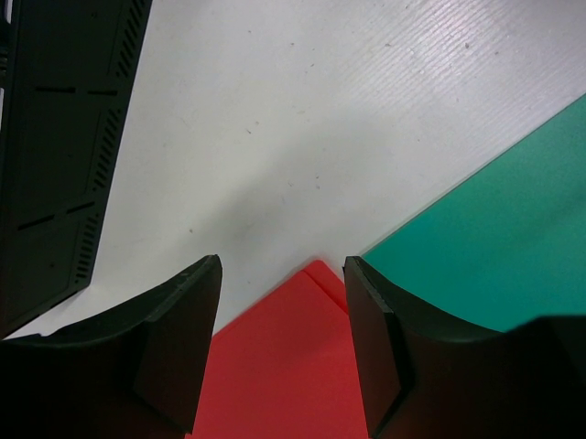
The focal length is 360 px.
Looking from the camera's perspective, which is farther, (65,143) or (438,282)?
(438,282)

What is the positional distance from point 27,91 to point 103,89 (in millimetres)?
51

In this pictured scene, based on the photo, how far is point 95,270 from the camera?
0.295 metres

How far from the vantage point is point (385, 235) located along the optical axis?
9.37 inches

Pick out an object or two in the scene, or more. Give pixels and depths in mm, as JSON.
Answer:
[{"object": "desk", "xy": [320, 110], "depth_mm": 223}, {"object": "file rack", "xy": [55, 165], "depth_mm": 208}, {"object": "green folder", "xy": [494, 238], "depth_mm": 223}, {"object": "red folder", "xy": [284, 366], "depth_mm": 280}]

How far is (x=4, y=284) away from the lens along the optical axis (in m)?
0.209

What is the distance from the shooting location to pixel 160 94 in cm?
24.1

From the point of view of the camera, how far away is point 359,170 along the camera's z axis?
0.752ft

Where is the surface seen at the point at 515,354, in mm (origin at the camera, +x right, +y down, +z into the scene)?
(24, 14, 39)

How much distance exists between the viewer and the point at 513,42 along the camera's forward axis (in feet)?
0.631

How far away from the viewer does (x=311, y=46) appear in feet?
0.700

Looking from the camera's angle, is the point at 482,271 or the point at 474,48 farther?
the point at 482,271

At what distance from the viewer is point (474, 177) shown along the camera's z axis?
0.216m

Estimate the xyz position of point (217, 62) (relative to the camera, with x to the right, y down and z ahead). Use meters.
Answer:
(-0.050, -0.103, 0.227)

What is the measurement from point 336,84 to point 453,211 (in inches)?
4.23

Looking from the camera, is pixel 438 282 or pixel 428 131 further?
pixel 438 282

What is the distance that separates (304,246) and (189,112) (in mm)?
120

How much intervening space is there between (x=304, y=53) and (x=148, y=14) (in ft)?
0.341
